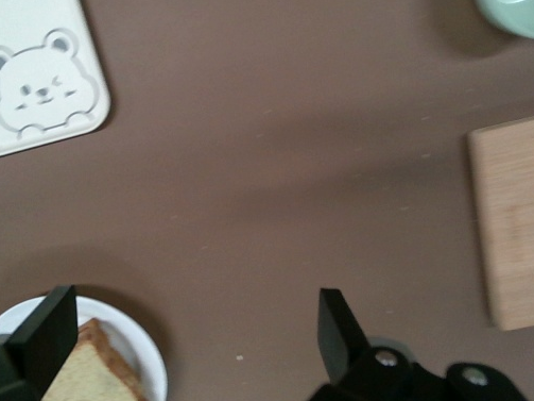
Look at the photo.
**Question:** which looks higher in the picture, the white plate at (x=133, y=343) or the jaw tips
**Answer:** the jaw tips

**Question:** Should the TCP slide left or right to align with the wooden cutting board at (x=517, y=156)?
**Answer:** right

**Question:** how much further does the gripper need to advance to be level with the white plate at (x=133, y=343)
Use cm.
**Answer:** about 29 cm

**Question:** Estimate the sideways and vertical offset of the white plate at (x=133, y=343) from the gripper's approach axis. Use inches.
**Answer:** 4 in to the left, 8 in down

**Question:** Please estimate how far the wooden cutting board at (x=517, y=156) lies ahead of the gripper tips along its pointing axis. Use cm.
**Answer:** about 27 cm

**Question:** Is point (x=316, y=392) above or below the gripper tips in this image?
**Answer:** below

